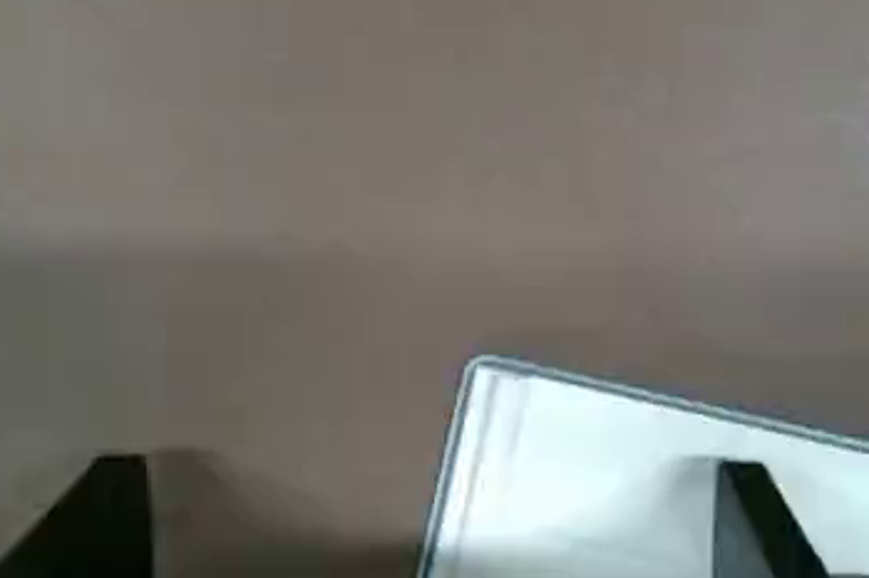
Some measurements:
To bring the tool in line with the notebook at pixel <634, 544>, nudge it right.
